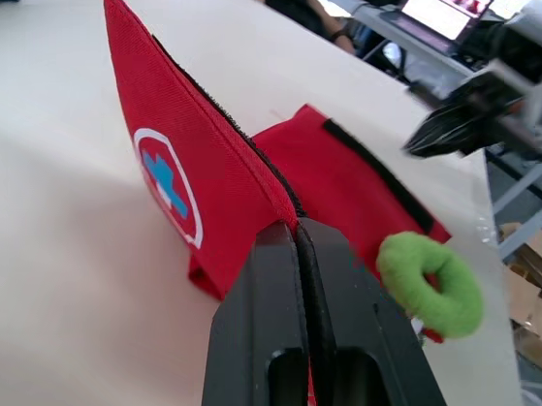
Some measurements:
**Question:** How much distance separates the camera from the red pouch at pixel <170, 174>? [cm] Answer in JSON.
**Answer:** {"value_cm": 16.1}

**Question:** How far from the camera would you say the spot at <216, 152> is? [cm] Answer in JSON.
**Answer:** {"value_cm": 11.1}

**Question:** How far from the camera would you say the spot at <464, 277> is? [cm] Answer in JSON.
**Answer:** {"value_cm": 24.4}

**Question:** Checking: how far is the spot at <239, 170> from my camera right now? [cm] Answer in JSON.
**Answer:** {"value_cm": 10.4}

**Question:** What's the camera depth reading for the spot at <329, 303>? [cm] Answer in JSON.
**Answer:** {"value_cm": 6.5}

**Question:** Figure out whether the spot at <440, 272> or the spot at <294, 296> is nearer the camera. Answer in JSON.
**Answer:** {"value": "spot at <294, 296>"}

